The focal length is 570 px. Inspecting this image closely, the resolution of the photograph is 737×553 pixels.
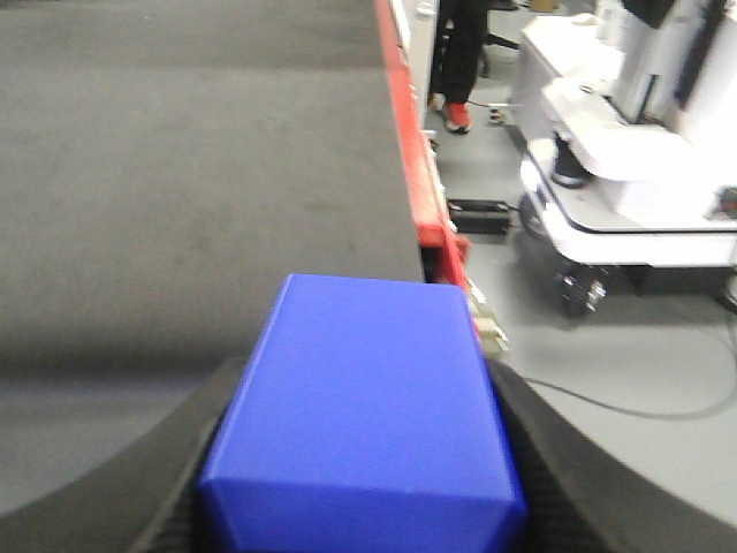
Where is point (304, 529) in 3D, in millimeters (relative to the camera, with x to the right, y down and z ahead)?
(-9, 38, 81)

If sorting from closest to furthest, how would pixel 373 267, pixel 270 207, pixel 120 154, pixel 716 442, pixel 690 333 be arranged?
pixel 373 267 < pixel 270 207 < pixel 120 154 < pixel 716 442 < pixel 690 333

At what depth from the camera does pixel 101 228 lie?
1.859ft

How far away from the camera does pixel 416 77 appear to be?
0.969 metres

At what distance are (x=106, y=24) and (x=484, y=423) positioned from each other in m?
1.183

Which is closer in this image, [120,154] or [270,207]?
[270,207]

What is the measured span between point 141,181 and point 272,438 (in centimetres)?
60.8

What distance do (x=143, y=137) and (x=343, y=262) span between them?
35.0cm

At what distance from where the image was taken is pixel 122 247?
0.546m

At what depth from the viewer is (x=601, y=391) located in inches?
57.76

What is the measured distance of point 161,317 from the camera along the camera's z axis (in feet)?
1.603

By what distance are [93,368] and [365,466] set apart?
461 mm

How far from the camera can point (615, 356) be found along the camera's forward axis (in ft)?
5.133

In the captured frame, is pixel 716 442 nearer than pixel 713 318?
Yes

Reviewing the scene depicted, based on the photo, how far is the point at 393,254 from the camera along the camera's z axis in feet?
1.808

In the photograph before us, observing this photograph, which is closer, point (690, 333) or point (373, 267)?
point (373, 267)

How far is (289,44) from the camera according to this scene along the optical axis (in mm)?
1023

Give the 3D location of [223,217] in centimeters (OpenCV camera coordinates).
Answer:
(-14.7, -4.2, 58.9)

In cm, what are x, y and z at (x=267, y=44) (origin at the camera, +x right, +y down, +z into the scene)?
(-17.6, -38.0, 101.9)

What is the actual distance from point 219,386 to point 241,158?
61.1 centimetres

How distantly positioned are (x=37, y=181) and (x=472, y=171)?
1913mm

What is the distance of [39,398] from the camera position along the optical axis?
1.546 ft

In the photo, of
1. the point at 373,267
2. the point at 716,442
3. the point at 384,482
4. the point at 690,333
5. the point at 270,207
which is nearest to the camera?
the point at 384,482
